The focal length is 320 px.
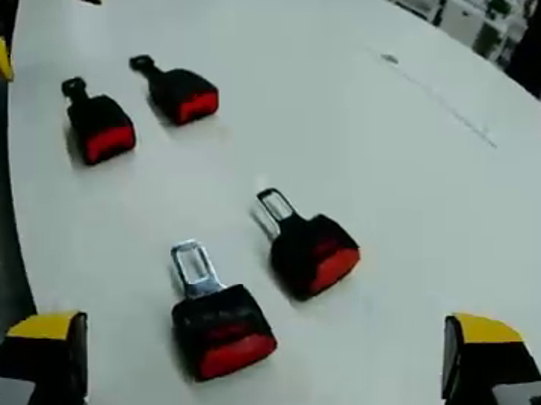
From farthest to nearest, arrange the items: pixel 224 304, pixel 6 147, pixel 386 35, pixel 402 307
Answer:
pixel 386 35, pixel 6 147, pixel 402 307, pixel 224 304

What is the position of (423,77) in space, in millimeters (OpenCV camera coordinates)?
(291, -223, 517)

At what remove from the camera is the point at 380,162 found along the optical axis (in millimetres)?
323

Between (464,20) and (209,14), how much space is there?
2.998m

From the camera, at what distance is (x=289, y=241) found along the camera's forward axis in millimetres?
213

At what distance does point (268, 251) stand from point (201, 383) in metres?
0.105

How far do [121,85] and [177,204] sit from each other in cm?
18.8

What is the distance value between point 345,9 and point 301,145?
0.638 meters

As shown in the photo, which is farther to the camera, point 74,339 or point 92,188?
point 92,188

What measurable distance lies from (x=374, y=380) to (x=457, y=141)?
0.349 metres

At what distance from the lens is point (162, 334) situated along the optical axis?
17.6 cm

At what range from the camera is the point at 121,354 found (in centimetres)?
16.2

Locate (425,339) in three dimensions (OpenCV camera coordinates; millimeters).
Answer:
(116, 105, 205)

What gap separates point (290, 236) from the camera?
8.52 inches

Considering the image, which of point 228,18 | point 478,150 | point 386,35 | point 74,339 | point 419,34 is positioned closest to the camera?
point 74,339

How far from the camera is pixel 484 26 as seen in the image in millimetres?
2205

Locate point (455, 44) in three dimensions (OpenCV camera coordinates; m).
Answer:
(0.598, -0.475, 0.799)

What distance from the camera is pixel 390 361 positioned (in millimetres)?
191

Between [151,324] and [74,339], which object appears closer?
[74,339]

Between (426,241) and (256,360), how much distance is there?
0.612 ft

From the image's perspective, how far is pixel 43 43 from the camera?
1.197ft

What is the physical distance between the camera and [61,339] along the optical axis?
3.14 inches

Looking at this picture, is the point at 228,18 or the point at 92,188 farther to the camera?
the point at 228,18
